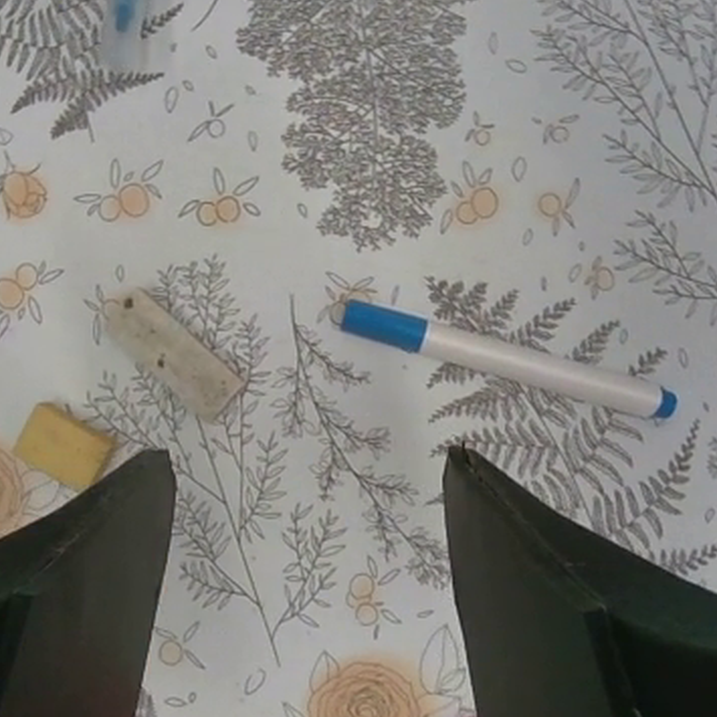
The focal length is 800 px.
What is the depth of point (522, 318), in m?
0.293
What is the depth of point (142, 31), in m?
0.305
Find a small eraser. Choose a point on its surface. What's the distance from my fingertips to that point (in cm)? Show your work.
Where the fingertips would meet: at (306, 466), depth ≈ 14.9 cm
Small eraser: at (55, 445), depth ≈ 29.1 cm
Ahead = object depth − fingertip depth = 29.1 − 14.9 = 14.2 cm
Right of the fingertips ≈ -9.4 cm
Down from the fingertips ≈ 1.1 cm
Total distance = √(ahead² + right² + down²) = √(14.2² + (-9.4)² + 1.1²) = 17.1 cm
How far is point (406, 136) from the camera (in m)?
0.297
